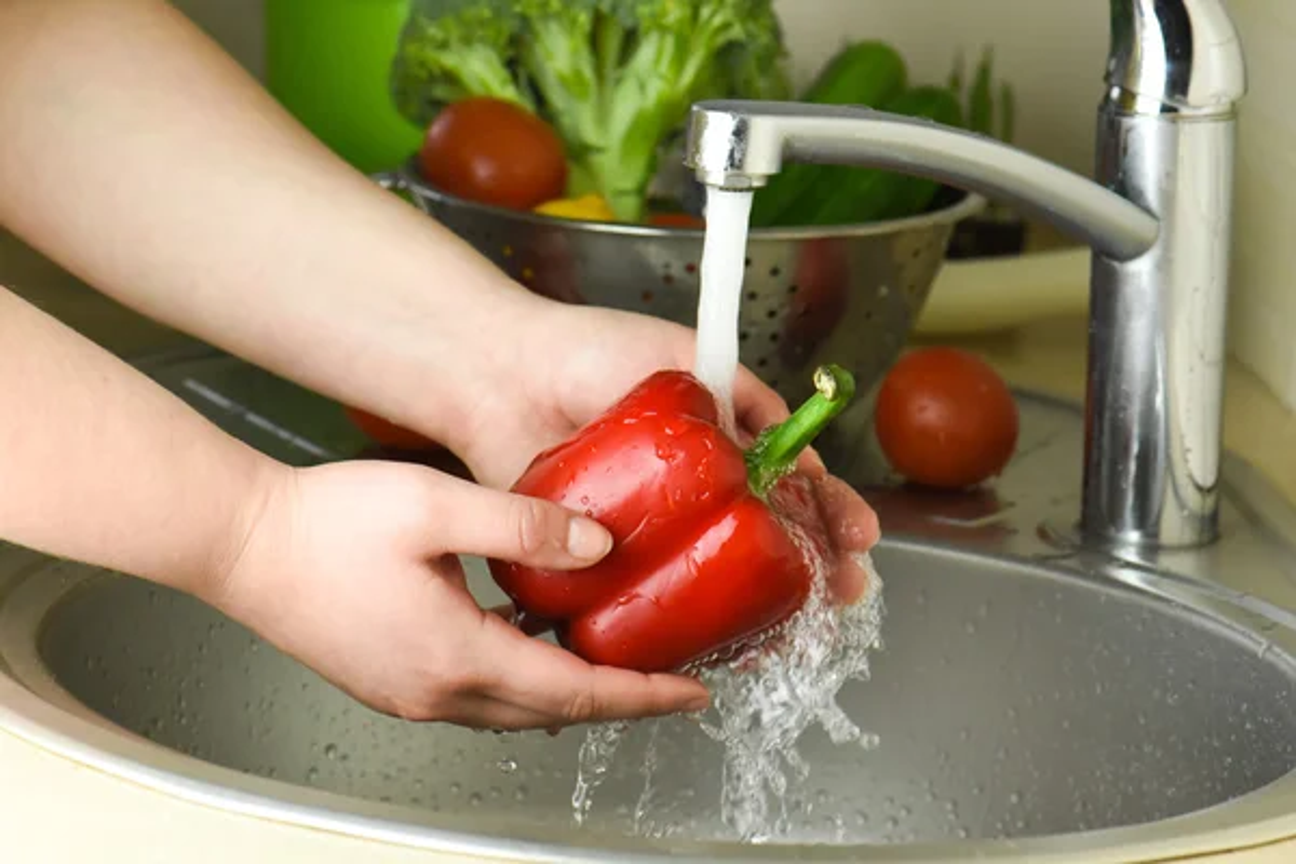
Using depth, how far is the metal colander seen at x=778, y=284 from pixel x=456, y=5? Roughly is fine.
Roughly 24 cm.

What distance separates pixel x=236, y=135 from the red bell pepper seen at x=681, y=528? Roughly is fine.
Roughly 28 cm.

depth of the metal colander seen at x=778, y=284
Roughly is fine.
Roughly 132 cm.

Is pixel x=456, y=5 nearer the camera than the red bell pepper seen at x=681, y=528, or is it the reverse?
The red bell pepper seen at x=681, y=528.

how far is it pixel x=579, y=258 to pixel x=409, y=672
Roughly is fine.
Roughly 31 cm.

